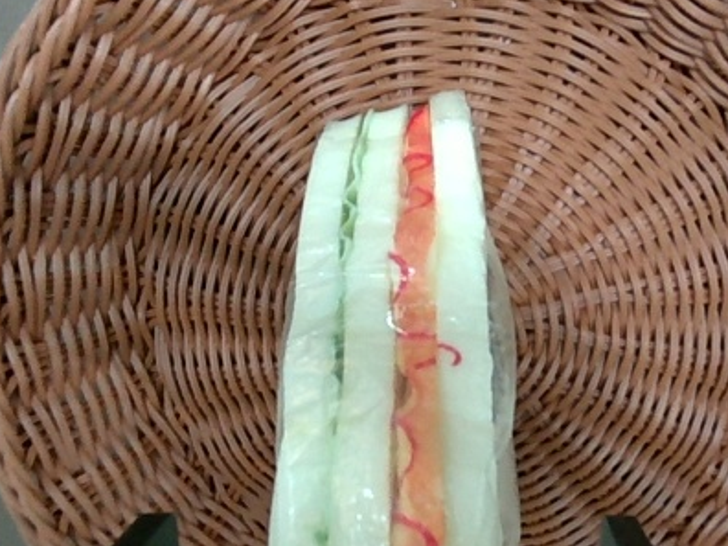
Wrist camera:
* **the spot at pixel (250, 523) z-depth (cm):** 26.7
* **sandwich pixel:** (398, 399)
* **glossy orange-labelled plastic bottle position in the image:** glossy orange-labelled plastic bottle not visible
